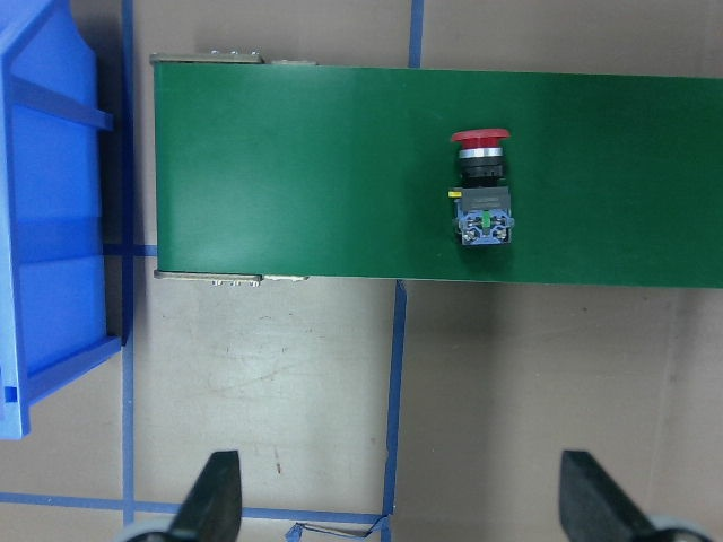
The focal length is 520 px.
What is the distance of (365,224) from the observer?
38.4 cm

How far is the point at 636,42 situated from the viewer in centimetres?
43.2

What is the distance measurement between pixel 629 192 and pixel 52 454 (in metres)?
0.54

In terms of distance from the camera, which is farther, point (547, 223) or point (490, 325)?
point (490, 325)

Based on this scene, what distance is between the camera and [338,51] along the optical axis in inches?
17.11

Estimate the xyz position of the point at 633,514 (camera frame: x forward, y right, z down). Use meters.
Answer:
(0.112, 0.058, 0.052)

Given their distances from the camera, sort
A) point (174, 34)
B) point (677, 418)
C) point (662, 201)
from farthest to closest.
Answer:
point (677, 418)
point (174, 34)
point (662, 201)

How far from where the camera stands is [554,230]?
38.4 centimetres

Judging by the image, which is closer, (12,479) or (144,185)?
(144,185)

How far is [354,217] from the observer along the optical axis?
0.38 m

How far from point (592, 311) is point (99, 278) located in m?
0.43

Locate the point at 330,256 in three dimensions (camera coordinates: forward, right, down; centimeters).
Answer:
(38.7, -2.5, -1.2)

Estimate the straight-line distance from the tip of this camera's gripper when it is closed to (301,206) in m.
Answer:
0.25

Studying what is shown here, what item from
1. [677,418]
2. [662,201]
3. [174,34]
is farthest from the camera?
[677,418]

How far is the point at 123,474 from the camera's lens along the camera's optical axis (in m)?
0.48

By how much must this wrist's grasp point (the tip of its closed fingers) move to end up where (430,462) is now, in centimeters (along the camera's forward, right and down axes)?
(31.7, 4.8, 11.5)

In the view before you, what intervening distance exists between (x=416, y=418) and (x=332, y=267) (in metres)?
0.17

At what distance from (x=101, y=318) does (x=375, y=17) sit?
34.5cm

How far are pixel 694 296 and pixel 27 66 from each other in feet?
1.77

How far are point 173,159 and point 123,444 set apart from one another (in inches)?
10.67

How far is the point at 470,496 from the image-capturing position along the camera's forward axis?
0.48 metres

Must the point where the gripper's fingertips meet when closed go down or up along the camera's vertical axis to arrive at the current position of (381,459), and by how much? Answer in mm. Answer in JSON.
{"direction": "down", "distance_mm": 112}

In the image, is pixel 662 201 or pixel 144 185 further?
pixel 144 185

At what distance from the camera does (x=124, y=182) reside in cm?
44.9

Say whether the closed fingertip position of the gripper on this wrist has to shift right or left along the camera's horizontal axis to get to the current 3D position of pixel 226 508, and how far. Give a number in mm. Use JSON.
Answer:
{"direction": "left", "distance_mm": 47}

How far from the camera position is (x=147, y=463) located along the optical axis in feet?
1.58

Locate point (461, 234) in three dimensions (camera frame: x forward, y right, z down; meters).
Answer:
(0.368, 0.068, -0.027)
